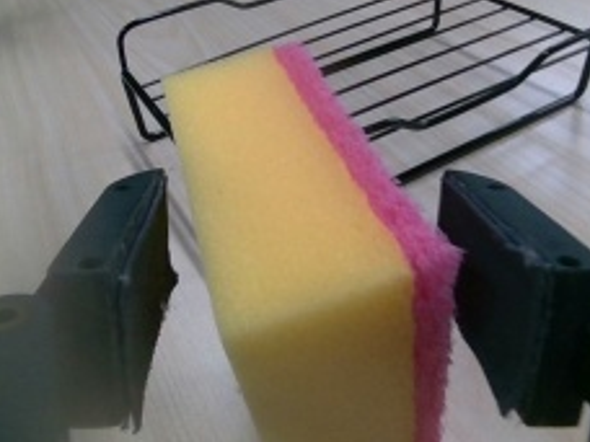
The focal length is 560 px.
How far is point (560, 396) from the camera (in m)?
0.074
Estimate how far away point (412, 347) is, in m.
0.077
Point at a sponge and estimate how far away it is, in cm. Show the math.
Location: (329, 264)
Edges: (210, 299), (447, 243)
Size in pixels = √((447 - 210)² + (299 - 243)²) = 244 px
Real size ≈ 3.1 cm
Distance from the camera = focal length × real size / size in pixels = 560 × 3.1 / 244 = 7.1 cm
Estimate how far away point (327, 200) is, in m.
0.081
